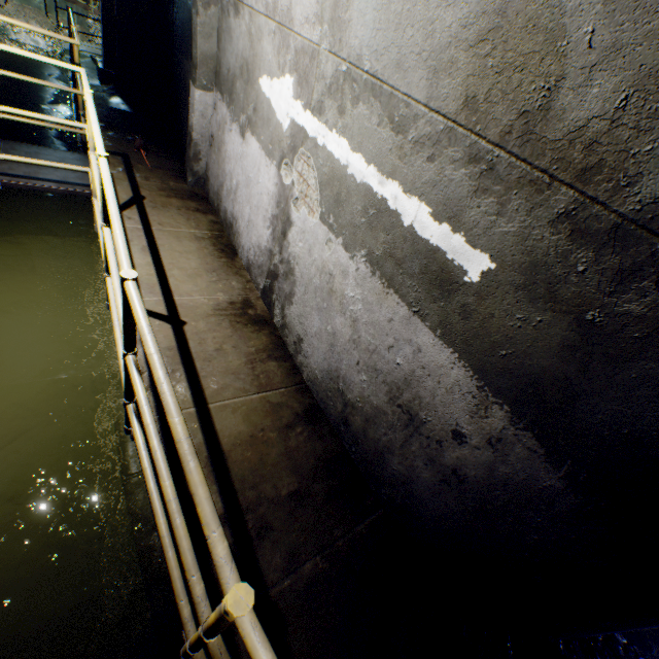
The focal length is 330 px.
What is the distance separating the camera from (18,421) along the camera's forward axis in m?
2.85

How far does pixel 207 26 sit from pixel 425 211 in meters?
3.96

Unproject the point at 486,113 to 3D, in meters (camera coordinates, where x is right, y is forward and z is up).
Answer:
(0.66, 1.39, 0.91)

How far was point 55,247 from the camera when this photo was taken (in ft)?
14.5

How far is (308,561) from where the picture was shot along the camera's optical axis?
6.66 feet

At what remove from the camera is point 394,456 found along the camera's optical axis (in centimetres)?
229

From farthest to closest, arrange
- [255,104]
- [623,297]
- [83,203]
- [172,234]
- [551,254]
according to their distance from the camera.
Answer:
[83,203] > [172,234] > [255,104] > [551,254] > [623,297]

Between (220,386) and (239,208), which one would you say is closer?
(220,386)

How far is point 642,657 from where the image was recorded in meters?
2.38

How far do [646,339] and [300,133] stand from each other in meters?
2.61

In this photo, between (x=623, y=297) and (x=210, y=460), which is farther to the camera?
(x=210, y=460)

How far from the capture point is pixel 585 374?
1335mm

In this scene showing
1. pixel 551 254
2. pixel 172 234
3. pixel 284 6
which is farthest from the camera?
pixel 172 234

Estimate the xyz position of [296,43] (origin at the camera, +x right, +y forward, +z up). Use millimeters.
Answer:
(-254, 2500, 2168)

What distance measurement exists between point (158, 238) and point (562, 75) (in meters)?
3.82

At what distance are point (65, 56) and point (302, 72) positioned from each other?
1211 cm

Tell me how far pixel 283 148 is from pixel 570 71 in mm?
2333

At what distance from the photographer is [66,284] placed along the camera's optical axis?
4.05m

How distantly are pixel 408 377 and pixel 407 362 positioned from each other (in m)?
0.09

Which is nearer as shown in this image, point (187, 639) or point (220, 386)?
point (187, 639)

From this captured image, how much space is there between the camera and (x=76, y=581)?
2.30 meters

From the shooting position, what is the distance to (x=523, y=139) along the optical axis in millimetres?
1304

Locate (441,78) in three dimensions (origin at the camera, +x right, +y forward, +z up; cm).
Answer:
(51, 151, 115)
